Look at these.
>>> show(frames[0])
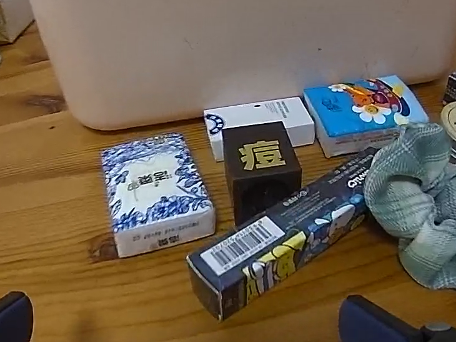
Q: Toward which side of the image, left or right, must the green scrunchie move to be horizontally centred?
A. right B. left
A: B
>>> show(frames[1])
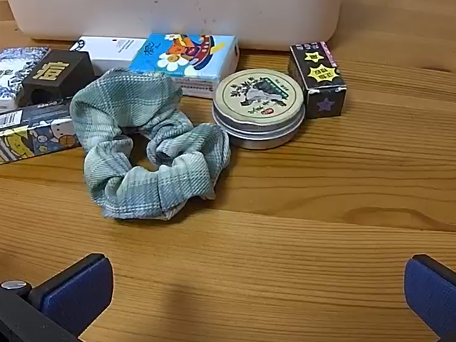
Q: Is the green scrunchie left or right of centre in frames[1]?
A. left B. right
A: A
